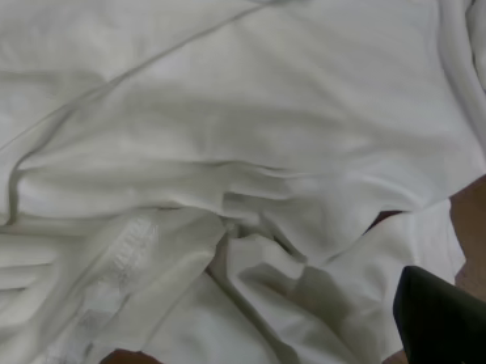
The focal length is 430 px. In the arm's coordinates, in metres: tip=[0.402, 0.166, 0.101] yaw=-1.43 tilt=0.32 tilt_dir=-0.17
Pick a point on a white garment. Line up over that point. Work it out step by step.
White garment: pixel (187, 76)
Where the gripper would land: (171, 189)
Offset right in the image: about 0.009 m
Offset up in the image: about 0.046 m
Image right, in the arm's axes = (cos(yaw), sin(yaw)) = (cos(-1.43), sin(-1.43)) = (0.140, -0.990)
Image up, in the arm's axes = (-sin(yaw), cos(yaw)) = (0.990, 0.140)
Move = offset right * image right + offset up * image up = 0.009 * (0.140, -0.990) + 0.046 * (0.990, 0.140) = (0.047, -0.002) m
New position = tip + move = (0.402, 0.166) + (0.047, -0.002) = (0.449, 0.164) m
Distance to move = sqrt(0.047^2 + (-0.002)^2) = 0.047 m
Lined up already (within 0.02 m)? 0.047 >= 0.02, so no
